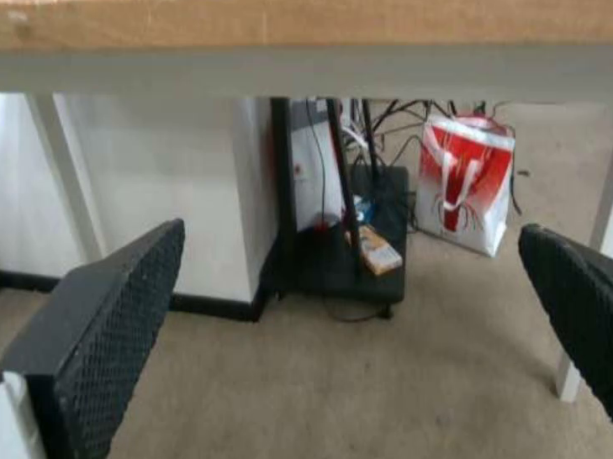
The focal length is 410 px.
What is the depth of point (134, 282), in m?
0.087
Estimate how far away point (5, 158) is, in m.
1.131
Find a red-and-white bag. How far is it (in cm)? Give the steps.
Location: (466, 153)
Edge pixels: (418, 178), (509, 189)
Apparent span = √((509 - 418)² + (189 - 178)²) = 92 px
Actual span ≈ 28.0 cm
Depth = focal length × actual span / apparent span = 410 × 28.0 / 92 = 124.8 cm
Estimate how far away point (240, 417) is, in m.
0.921
